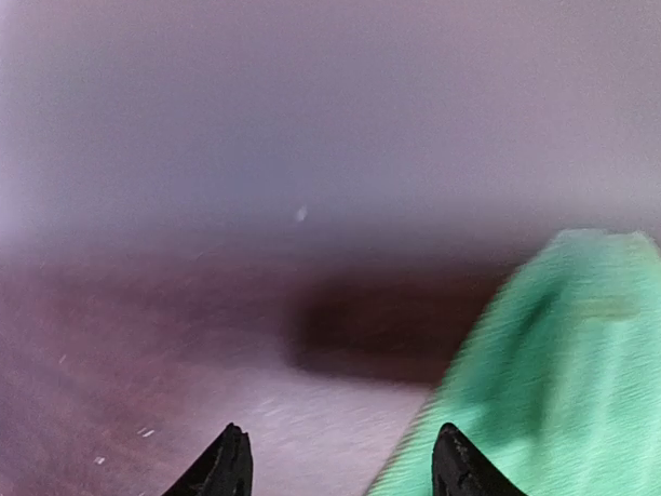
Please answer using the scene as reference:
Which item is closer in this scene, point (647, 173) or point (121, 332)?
point (647, 173)

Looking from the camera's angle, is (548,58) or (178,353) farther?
(178,353)

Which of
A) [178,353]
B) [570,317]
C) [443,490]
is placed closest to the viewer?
[443,490]

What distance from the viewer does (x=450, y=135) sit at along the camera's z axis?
103mm

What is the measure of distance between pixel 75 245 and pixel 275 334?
0.309 ft

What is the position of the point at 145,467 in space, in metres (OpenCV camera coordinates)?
(-0.087, 0.102, 0.135)

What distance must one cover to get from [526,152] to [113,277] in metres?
0.153

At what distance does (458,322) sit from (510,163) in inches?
2.04

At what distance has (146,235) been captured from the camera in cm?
12.1

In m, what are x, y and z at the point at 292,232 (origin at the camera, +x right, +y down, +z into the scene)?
(-0.012, -0.005, 0.113)

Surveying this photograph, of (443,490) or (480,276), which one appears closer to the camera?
(443,490)

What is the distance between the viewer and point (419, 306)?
0.360 feet

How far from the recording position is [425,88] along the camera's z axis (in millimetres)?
103

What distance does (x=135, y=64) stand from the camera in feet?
0.381

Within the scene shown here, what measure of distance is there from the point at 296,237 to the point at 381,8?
3.18 inches

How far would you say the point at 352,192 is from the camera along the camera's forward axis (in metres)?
0.109

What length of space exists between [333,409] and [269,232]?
63mm

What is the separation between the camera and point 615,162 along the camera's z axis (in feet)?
0.311

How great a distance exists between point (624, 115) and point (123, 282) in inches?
7.61

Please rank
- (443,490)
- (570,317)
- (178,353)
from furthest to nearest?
(178,353) > (570,317) > (443,490)

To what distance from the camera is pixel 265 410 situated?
0.121 meters

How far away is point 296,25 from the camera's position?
0.106 m

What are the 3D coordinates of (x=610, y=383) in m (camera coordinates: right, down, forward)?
(0.103, 0.050, 0.101)
